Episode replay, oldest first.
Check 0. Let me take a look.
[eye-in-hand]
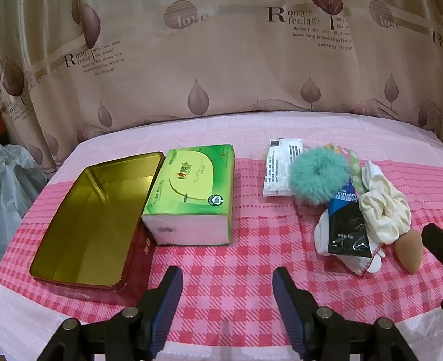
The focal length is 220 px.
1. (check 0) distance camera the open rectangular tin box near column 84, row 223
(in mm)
305 mm
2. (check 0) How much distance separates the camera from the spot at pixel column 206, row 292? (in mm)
202 mm
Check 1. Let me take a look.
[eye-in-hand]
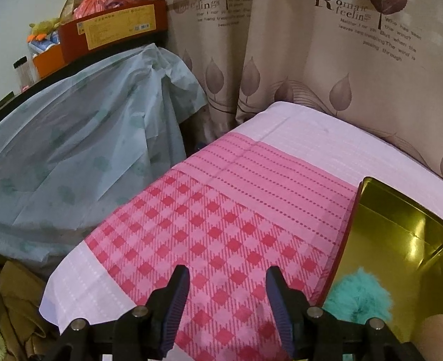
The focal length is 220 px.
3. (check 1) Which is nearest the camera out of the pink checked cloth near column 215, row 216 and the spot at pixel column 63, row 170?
the pink checked cloth near column 215, row 216
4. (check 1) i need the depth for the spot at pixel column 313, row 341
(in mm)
53 mm
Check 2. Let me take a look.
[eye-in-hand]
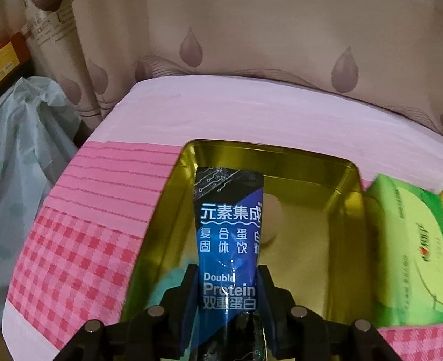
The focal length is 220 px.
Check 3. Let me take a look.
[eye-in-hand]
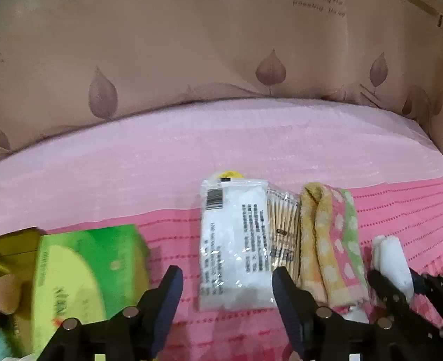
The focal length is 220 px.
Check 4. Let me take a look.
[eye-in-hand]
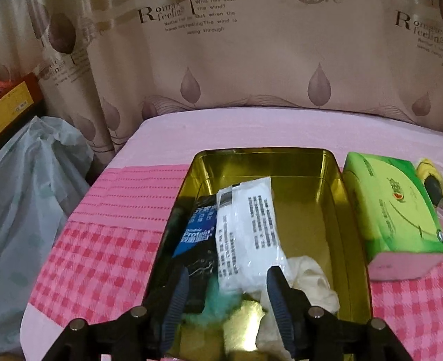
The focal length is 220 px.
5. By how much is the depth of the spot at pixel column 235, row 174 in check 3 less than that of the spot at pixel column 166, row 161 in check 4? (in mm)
154 mm
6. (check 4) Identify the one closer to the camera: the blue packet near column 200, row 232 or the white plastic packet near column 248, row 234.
the white plastic packet
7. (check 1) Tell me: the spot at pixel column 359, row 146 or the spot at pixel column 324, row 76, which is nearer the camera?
the spot at pixel column 359, row 146
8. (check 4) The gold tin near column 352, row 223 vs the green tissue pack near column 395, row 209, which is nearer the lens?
the green tissue pack
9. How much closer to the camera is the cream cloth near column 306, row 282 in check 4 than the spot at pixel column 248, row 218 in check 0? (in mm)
126 mm
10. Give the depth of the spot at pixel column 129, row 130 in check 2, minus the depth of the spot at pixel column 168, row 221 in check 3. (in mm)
113 mm
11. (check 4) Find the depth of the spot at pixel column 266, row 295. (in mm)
146 mm
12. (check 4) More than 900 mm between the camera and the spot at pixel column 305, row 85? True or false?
false
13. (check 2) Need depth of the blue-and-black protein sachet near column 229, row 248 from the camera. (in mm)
114 mm
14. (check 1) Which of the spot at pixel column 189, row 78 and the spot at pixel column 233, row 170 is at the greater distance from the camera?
the spot at pixel column 189, row 78
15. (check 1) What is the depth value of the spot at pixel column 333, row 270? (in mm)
137 mm
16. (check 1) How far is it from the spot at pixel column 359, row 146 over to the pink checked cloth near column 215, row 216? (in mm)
310 mm
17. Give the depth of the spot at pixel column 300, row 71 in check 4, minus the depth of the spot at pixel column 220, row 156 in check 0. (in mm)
103 mm
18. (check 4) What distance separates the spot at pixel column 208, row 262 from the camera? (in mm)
166 mm
